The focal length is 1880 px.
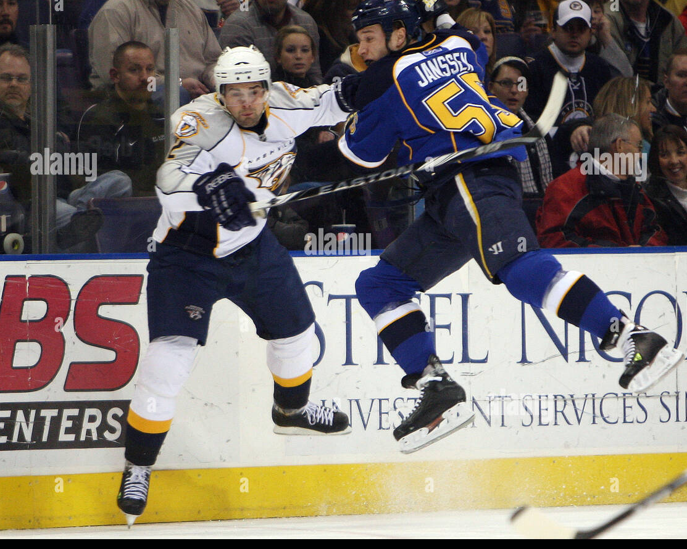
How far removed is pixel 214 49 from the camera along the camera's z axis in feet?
25.0

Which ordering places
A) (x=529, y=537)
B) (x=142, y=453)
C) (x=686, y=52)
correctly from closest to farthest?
(x=529, y=537) < (x=142, y=453) < (x=686, y=52)

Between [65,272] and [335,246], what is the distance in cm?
114

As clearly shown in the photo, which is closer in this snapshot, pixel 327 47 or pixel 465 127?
pixel 465 127

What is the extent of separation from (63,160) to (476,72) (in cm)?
188

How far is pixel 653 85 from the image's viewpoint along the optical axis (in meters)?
8.35

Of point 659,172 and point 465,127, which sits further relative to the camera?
point 659,172

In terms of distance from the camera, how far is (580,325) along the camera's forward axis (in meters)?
6.02

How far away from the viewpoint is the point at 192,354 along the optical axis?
717 centimetres

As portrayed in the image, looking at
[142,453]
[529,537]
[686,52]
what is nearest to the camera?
[529,537]

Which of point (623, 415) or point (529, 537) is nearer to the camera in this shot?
point (529, 537)

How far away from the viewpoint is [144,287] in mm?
7466

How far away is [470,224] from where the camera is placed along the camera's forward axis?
629 cm

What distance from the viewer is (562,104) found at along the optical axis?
7463 millimetres

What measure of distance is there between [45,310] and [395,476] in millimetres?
1599

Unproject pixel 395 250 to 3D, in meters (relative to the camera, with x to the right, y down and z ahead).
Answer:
(0.19, -0.09, 6.88)

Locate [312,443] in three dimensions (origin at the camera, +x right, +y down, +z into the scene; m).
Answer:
(-0.13, 0.69, 7.72)

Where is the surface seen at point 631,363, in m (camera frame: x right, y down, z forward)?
(0.87, 0.27, 5.72)

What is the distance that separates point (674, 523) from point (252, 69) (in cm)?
236

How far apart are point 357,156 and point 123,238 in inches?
46.1

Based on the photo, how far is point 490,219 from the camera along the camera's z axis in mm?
6193

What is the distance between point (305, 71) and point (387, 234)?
2.53ft

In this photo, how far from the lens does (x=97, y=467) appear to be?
742 centimetres
